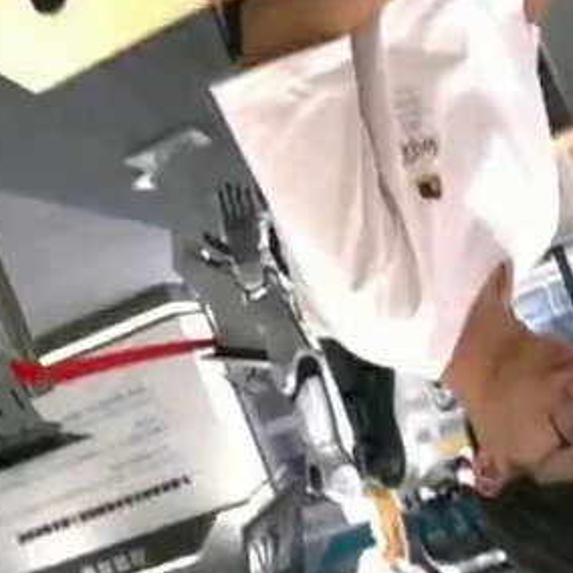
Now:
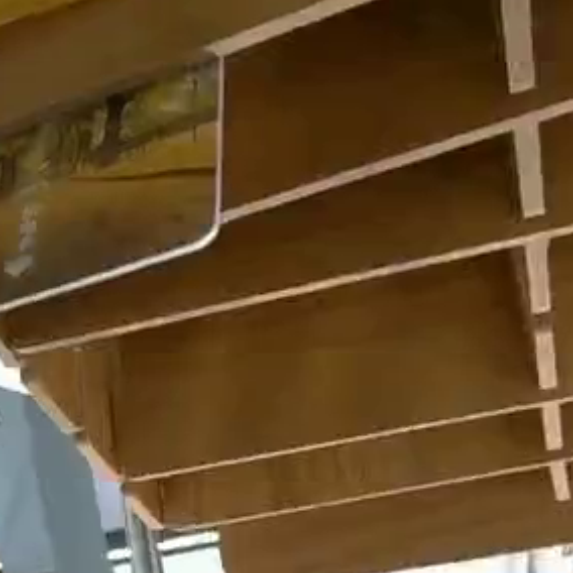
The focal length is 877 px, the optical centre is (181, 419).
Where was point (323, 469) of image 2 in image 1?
out of view
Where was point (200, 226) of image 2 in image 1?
out of view
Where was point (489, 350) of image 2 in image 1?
out of view
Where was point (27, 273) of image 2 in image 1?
out of view
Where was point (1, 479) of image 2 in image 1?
out of view
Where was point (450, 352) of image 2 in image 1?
out of view
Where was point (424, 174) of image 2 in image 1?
out of view
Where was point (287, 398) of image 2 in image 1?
out of view
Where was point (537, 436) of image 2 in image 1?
out of view
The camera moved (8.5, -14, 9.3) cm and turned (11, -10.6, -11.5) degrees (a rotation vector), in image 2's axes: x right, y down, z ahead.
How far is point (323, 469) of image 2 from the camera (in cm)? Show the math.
In image 1: out of view, so can't triangulate
Depth ≈ 22.8 cm
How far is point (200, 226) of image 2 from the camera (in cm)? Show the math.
In image 1: out of view, so can't triangulate
Depth ≈ 10.2 cm
